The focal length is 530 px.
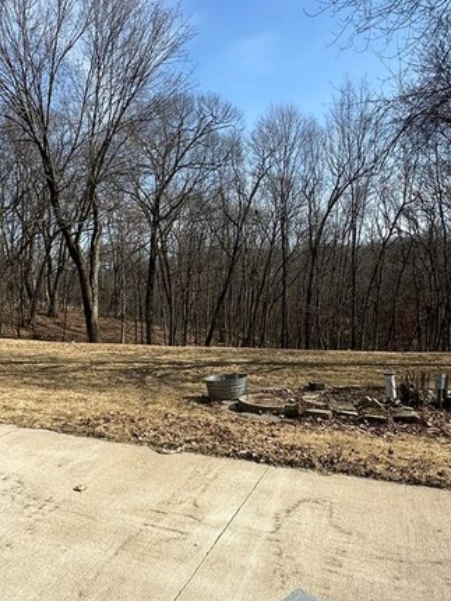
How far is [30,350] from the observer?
32.0 feet

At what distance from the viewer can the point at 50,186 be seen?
14479 millimetres

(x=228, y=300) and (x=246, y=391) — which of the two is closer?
(x=246, y=391)

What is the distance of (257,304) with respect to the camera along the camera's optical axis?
31523 mm

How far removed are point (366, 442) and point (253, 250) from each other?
26.3 meters

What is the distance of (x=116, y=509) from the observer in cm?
284

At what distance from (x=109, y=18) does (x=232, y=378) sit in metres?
12.5

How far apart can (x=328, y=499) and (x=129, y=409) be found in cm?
254

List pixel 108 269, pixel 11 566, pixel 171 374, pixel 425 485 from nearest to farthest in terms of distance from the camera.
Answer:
pixel 11 566 < pixel 425 485 < pixel 171 374 < pixel 108 269

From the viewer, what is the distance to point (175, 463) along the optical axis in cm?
358

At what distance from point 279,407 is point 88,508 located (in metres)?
2.57

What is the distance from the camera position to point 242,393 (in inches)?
221

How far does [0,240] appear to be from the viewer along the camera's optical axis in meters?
21.0

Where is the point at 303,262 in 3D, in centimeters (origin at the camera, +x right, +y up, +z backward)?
(431, 210, -3055)

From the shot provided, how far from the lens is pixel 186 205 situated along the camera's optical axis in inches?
933

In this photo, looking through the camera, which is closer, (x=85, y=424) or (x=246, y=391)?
(x=85, y=424)

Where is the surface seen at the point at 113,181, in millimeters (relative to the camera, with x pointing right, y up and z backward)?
(-3510, 3637, -16076)

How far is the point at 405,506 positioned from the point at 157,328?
111ft

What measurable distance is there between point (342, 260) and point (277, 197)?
6.08 meters

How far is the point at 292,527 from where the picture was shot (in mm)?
2725

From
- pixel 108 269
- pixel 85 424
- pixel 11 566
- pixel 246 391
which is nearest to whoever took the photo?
pixel 11 566

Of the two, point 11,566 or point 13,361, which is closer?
point 11,566

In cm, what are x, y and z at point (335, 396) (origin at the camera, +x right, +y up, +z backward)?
(118, -106, -584)
